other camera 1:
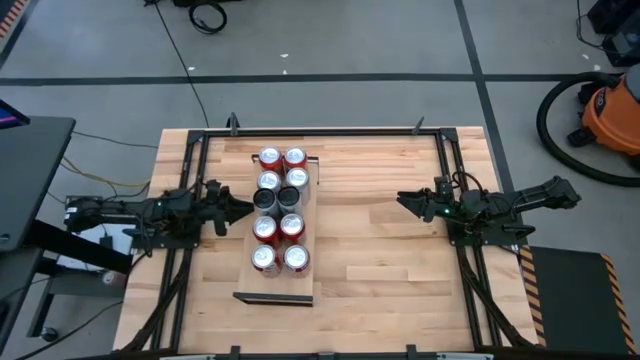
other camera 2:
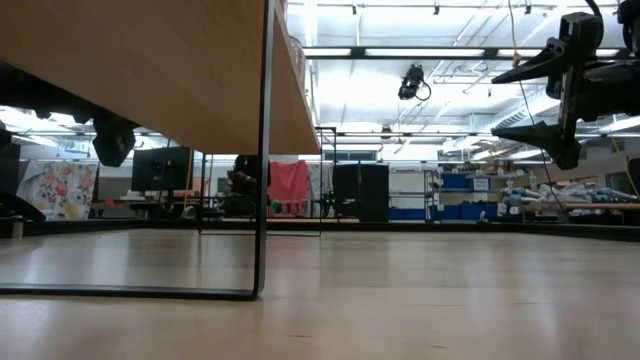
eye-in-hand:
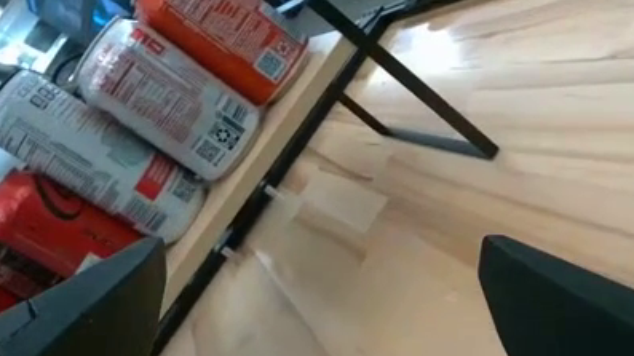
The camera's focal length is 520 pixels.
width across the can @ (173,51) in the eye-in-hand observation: 6.2 centimeters.
